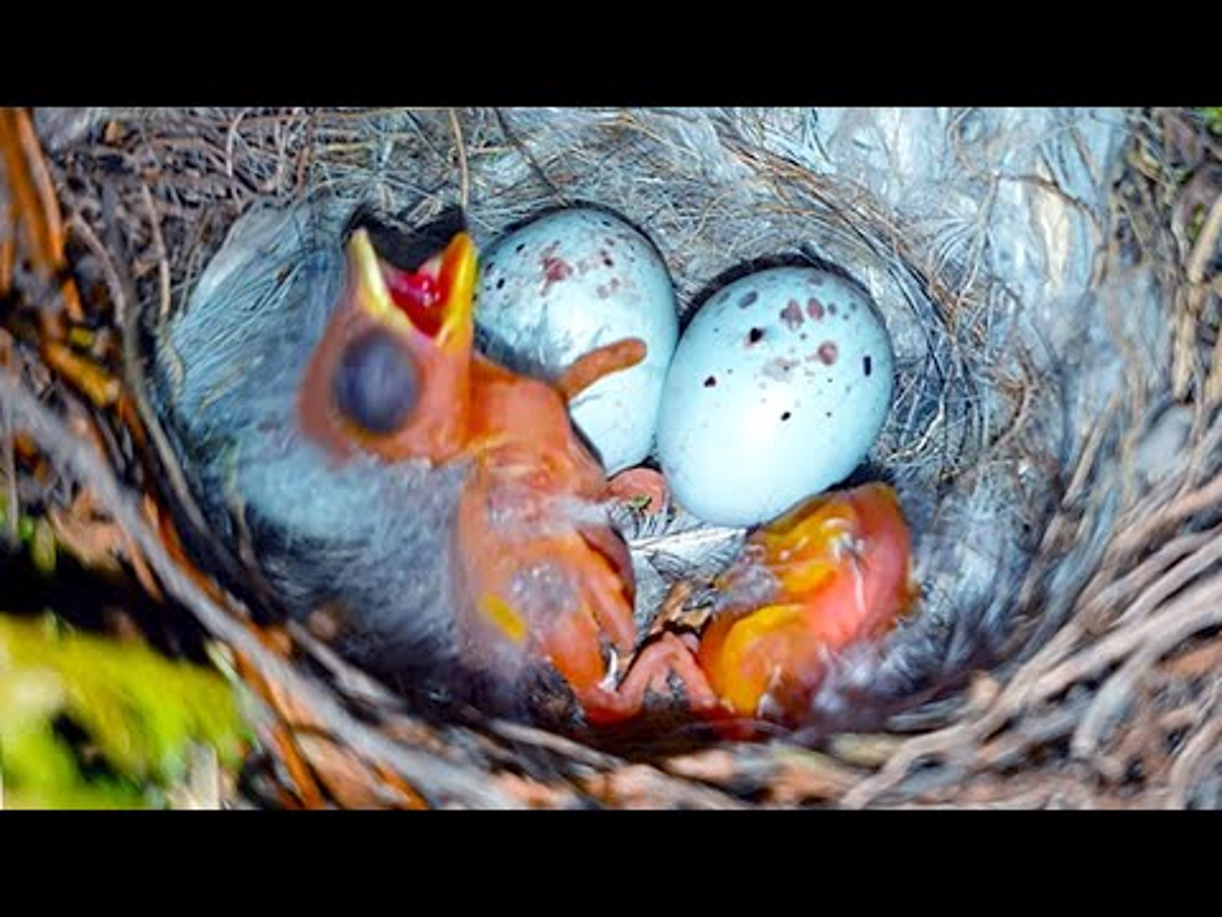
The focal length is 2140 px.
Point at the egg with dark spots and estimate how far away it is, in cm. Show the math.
Location: (584, 314)
Opposite edges: (535, 220), (650, 449)
Span in pixels = sqrt((650 - 535)^2 + (449 - 220)^2) = 256 px
True span ≈ 1.8 cm
Depth = focal length * true span / span in pixels = 2140 * 1.8 / 256 = 15.0 cm
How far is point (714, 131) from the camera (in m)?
0.162
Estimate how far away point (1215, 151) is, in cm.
14.8
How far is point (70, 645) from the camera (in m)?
0.128
